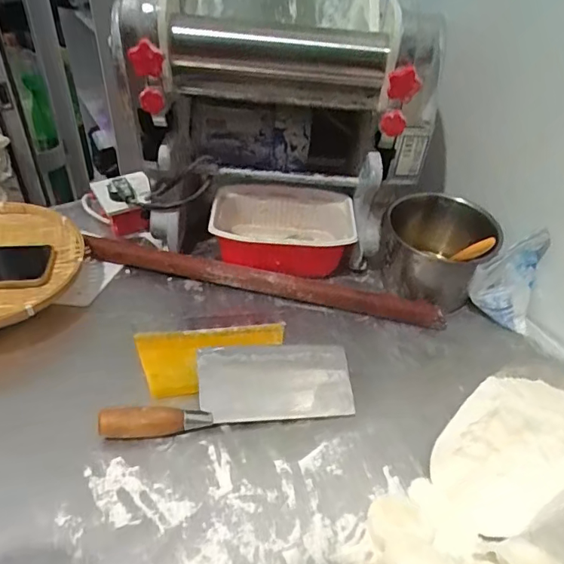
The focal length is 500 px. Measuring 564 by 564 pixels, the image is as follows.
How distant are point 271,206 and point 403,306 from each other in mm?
259

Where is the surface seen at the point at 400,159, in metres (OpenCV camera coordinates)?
(0.145, -0.151, 0.609)

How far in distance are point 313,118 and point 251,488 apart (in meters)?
0.489

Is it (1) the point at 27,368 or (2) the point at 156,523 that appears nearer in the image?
(2) the point at 156,523

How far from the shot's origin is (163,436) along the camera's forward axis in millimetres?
541

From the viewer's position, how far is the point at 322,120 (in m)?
0.714

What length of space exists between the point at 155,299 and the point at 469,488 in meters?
0.455

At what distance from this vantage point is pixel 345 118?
2.428ft

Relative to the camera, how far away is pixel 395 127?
55.7cm

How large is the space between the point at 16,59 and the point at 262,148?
1.391 meters

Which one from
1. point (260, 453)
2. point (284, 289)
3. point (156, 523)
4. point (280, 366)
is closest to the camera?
point (156, 523)

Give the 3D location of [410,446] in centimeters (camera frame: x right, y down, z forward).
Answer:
(14.1, 18.1, 54.4)

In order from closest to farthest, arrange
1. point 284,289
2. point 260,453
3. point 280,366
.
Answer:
point 260,453
point 280,366
point 284,289

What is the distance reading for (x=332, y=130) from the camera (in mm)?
763

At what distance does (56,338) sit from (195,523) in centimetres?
30.9

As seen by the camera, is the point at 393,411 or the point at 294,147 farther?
the point at 294,147

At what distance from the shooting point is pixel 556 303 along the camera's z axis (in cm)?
68.5

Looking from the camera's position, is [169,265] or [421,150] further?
[169,265]

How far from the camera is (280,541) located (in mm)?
467

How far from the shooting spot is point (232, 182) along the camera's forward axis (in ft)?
2.452

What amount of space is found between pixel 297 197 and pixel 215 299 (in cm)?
20.9

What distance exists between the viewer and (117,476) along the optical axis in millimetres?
505

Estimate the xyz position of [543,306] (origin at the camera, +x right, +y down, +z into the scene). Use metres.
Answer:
(0.365, 0.034, 0.692)
